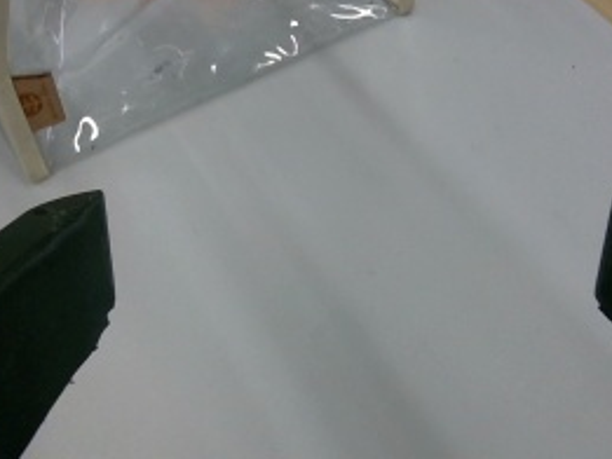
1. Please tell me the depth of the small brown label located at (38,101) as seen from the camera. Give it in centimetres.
24.4
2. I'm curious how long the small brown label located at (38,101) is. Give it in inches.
1.0
